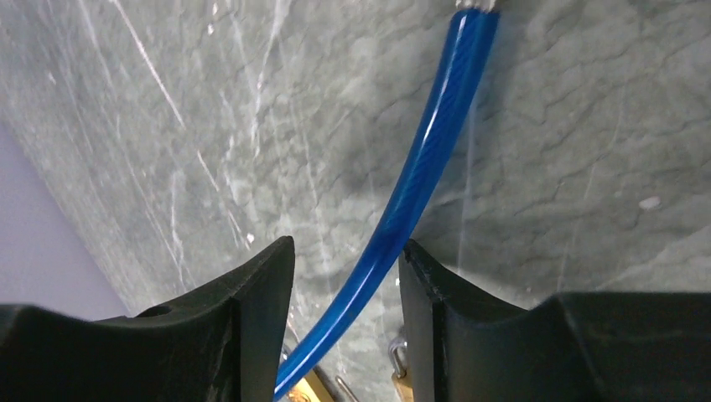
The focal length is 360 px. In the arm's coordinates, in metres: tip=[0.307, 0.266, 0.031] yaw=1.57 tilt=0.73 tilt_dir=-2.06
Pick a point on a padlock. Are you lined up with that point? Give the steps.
Padlock: pixel (396, 345)
Spot straight below the gripper: (372, 226)
Gap right in the picture ≈ 0.016 m
Gap up in the picture ≈ -0.068 m
Picture right, in the arm's axes = (cos(yaw), sin(yaw)) = (cos(1.57), sin(1.57)) = (0.001, 1.000)
Picture up, in the arm's axes = (-sin(yaw), cos(yaw)) = (-1.000, 0.001)
Move = gap right · picture right + gap up · picture up = 0.016 · (0.001, 1.000) + (-0.068) · (-1.000, 0.001) = (0.068, 0.016) m
Goal = tip + move = (0.307, 0.266) + (0.068, 0.016) = (0.375, 0.282) m
Distance to move = √(0.068² + 0.016²) = 0.070 m
Lined up (within 0.02 m)? 0.070 ≥ 0.02, so no
